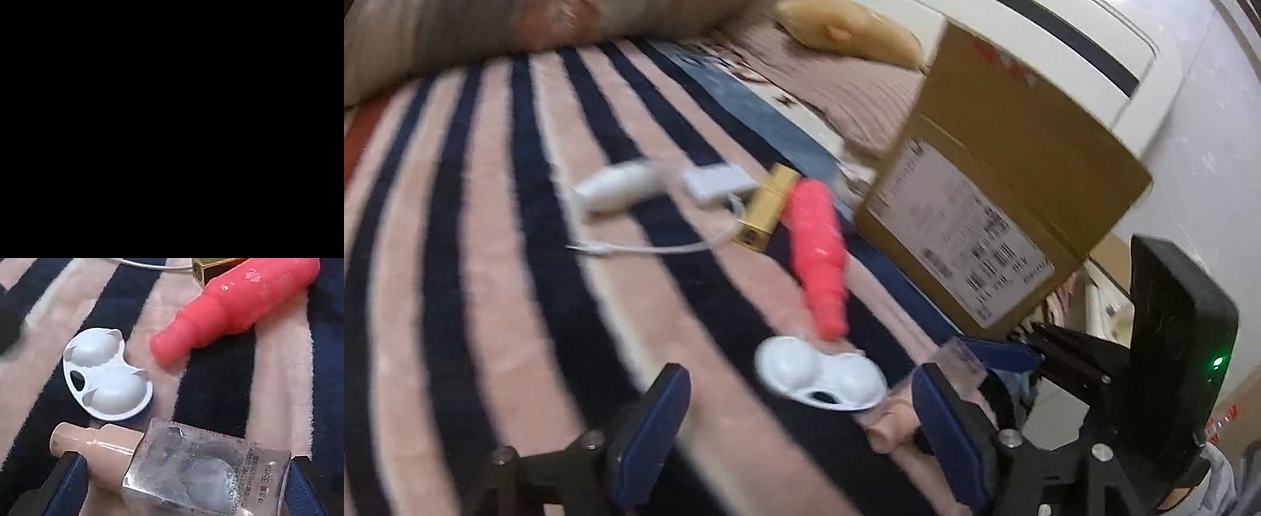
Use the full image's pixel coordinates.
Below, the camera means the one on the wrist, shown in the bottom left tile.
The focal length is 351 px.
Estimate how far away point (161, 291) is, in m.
0.214
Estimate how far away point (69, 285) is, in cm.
22.4
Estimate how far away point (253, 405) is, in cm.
15.5
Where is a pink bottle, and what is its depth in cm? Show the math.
Location: (239, 301)
Endpoints: (218, 276), (248, 328)
Apparent size = √((248 - 218)² + (328 - 276)²) = 60 px
Actual size ≈ 3.2 cm
Depth = focal length · actual size / apparent size = 351 · 3.2 / 60 = 18.7 cm
